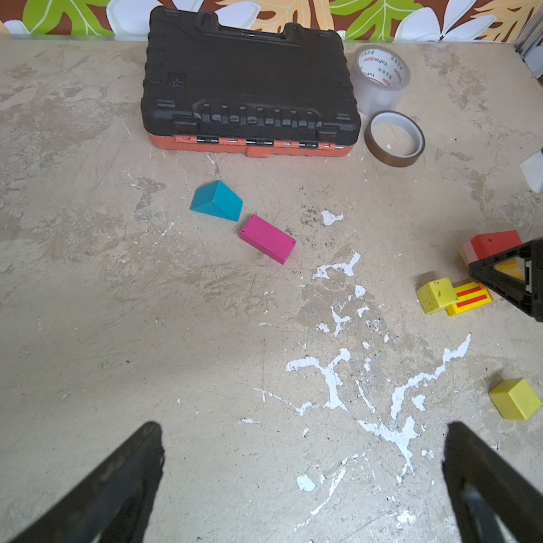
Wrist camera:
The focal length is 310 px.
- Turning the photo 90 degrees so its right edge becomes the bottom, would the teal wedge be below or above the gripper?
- above
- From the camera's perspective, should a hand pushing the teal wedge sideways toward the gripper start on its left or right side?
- left
